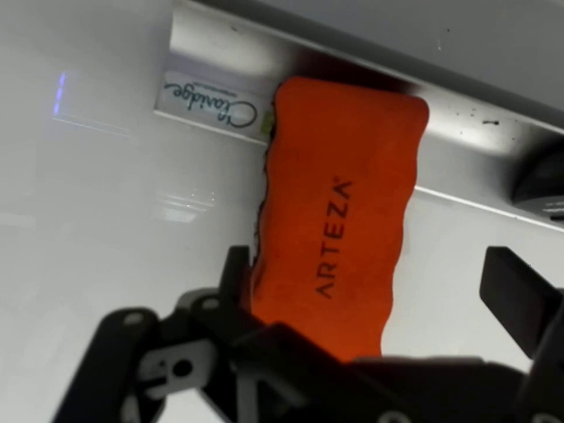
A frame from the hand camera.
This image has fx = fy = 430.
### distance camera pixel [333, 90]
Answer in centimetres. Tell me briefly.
The camera is 15.6 cm from pixel [333, 90].

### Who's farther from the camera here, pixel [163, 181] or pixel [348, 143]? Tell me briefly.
Looks like pixel [163, 181].

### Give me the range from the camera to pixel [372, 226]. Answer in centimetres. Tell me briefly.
Its depth is about 16.3 cm.

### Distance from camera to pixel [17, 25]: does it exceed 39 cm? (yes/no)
no

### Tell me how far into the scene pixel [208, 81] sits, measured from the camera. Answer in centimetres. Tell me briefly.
It's roughly 16.9 cm from the lens.

